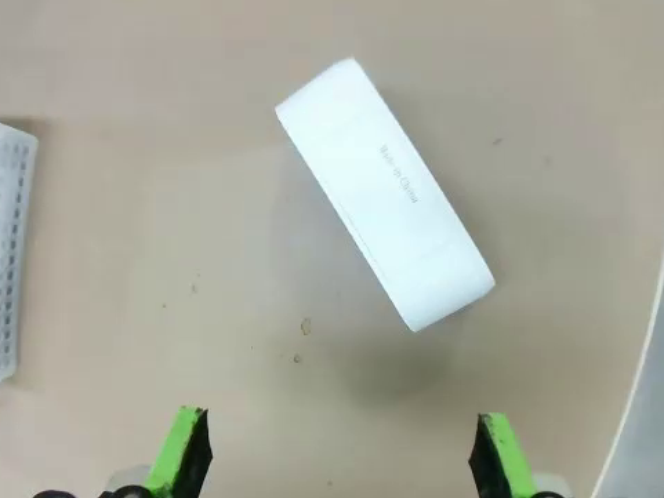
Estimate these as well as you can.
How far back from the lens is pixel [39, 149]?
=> 14.1 in.
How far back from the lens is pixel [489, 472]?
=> 4.6 in.
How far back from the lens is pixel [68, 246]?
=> 13.7 in.
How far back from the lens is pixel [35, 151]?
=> 13.6 in.
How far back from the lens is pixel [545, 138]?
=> 10.5 in.
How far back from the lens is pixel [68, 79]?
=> 13.8 in.
